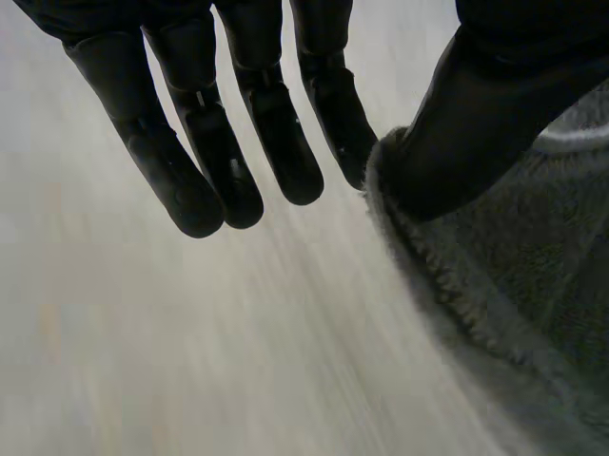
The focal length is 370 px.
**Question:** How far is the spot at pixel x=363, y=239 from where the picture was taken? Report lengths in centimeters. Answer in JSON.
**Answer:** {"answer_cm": 63.1}

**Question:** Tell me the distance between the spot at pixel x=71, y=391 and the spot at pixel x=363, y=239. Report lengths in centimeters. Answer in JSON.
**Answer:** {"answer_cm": 46.8}

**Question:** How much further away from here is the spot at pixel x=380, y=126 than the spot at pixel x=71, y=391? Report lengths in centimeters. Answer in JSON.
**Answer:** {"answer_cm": 26.4}

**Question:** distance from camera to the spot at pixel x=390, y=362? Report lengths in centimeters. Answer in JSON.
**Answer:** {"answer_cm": 55.8}

